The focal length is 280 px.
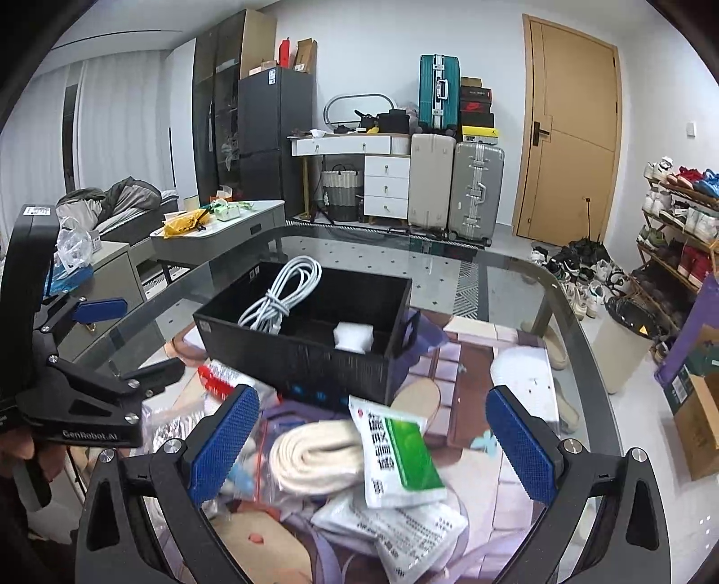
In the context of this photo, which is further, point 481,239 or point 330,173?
point 330,173

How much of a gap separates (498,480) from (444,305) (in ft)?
0.917

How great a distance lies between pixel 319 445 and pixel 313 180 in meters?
2.562

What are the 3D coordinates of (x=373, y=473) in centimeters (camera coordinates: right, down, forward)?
(0.0, 9.8, 14.7)

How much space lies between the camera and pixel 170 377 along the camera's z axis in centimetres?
14.2

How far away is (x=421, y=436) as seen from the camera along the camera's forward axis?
185 mm

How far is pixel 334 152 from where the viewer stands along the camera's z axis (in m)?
1.857

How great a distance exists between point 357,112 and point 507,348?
2259mm

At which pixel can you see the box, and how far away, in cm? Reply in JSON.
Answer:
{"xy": [314, 355], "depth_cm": 18.6}

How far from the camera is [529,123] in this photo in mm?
1596

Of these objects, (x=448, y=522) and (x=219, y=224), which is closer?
(x=448, y=522)

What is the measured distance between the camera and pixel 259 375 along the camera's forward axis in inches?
8.68

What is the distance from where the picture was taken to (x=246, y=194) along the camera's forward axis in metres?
2.249

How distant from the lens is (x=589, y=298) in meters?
1.101

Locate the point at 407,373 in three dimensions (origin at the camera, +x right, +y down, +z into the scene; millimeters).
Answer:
(33, 61, 264)

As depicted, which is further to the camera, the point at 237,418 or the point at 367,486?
the point at 367,486

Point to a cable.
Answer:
(280, 294)

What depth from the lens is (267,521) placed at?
13.7cm

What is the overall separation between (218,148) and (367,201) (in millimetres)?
1751
